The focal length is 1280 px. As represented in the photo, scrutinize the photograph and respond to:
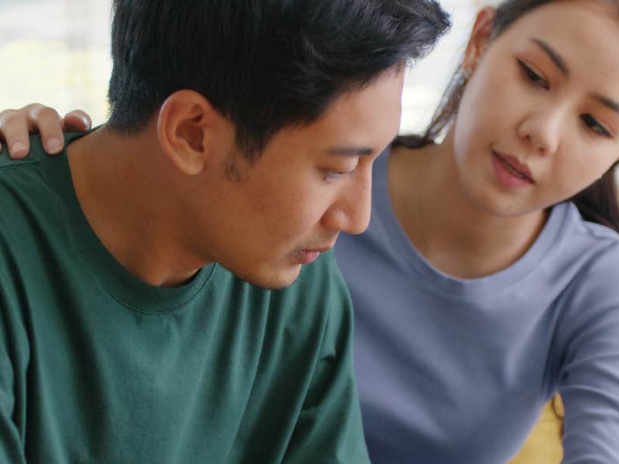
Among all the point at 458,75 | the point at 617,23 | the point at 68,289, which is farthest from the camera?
the point at 458,75

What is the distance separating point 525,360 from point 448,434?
12cm

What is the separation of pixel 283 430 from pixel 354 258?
33 cm

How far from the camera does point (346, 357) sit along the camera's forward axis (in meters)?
1.17

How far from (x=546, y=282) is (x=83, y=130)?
54 centimetres

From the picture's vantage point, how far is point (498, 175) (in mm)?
1325

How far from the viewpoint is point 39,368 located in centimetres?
96

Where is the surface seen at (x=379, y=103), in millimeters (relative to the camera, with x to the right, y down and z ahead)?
(54, -99, 988)

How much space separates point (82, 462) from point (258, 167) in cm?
27

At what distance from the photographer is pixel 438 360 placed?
137cm

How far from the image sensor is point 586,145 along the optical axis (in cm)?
134

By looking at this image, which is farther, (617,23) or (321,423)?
(617,23)

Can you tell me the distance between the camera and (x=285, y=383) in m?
1.13

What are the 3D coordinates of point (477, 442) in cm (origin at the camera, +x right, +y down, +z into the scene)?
(18, 23, 137)

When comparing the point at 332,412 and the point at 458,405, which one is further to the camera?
the point at 458,405

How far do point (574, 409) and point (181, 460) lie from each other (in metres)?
0.47

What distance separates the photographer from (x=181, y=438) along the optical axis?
1044 millimetres

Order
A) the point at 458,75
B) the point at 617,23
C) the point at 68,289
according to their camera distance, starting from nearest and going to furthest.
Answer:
the point at 68,289
the point at 617,23
the point at 458,75

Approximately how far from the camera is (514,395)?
4.53 ft

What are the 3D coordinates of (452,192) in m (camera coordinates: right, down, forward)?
(0.16, -0.04, 1.40)

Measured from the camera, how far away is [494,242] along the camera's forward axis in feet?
4.59

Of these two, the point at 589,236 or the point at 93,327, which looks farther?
the point at 589,236

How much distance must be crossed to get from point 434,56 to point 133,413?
2.37 meters
